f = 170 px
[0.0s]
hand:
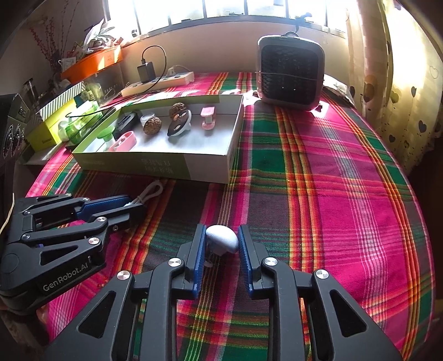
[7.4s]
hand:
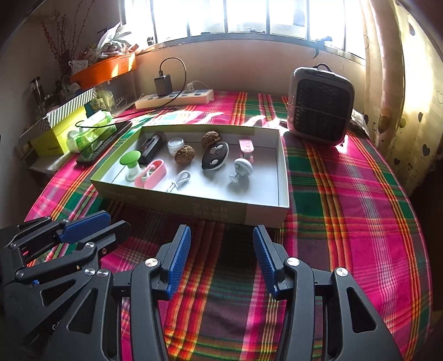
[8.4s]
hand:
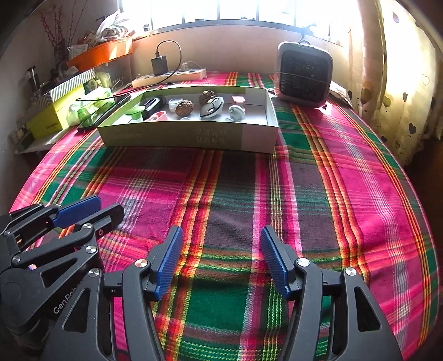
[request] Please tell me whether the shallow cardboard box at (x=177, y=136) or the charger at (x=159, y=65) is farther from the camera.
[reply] the charger
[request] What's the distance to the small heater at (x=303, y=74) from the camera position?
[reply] 24.1 cm
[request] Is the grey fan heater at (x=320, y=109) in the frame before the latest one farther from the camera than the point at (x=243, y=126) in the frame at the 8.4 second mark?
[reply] yes
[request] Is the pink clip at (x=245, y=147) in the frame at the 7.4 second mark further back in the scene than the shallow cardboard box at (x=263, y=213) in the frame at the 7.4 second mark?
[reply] yes
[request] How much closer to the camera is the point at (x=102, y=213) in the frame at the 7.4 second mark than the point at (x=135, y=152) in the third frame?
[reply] 6.6 cm
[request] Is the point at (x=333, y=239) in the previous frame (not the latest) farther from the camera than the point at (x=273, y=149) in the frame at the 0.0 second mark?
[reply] no
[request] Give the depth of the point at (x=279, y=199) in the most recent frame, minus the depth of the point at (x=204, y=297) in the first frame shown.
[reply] 4.6 cm
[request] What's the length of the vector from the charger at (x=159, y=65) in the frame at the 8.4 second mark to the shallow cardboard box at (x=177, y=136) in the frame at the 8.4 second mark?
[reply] 43.4 cm
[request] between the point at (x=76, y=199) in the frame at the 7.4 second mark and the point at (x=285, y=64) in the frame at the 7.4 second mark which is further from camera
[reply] the point at (x=285, y=64) in the frame at the 7.4 second mark
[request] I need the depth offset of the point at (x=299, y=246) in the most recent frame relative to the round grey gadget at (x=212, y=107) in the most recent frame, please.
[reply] -11.9 cm
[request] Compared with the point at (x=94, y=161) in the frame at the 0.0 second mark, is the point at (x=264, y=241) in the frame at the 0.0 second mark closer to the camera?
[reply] yes
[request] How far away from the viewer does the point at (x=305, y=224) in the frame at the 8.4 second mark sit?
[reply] 12.8 cm
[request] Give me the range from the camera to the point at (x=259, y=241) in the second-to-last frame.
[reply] 10.3 cm
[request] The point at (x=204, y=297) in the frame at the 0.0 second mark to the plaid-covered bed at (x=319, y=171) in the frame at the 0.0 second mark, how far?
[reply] 16.4 cm
